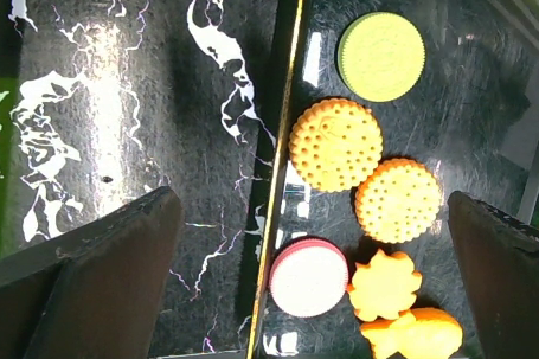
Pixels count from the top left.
the black gold-rimmed tray at [485, 117] horizontal side vs hand: right
TCP to the pink cookie at [309, 271] along tool axis: 25 mm
jaw tips to the black gold-rimmed tray at [485, 117] forward along the gripper's pointing direction: 98 mm
required lateral move for the orange fish at [428, 334]: right
the pink cookie at [309, 271] offset left or right of the fingertips: left: 5 mm
